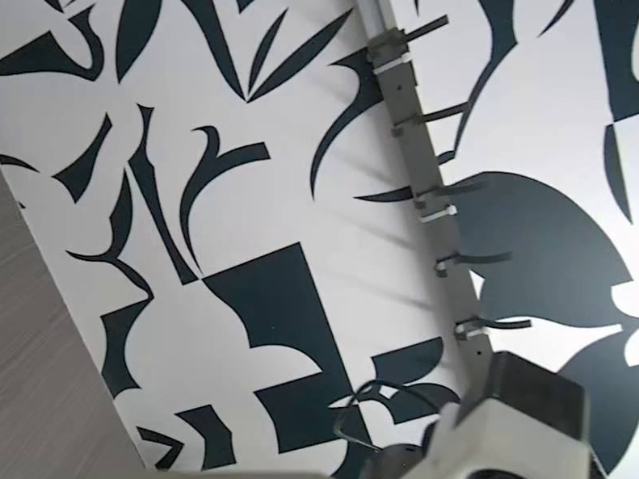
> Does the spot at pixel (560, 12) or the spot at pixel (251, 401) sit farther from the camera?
spot at pixel (251, 401)
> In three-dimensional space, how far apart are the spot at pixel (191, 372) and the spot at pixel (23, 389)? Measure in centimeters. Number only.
25.5
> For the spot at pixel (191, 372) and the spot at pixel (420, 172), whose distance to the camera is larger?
spot at pixel (191, 372)
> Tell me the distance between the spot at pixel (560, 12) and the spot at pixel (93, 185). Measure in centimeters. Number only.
52.7
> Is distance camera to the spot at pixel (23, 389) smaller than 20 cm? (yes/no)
No
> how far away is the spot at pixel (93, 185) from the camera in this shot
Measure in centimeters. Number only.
65.5
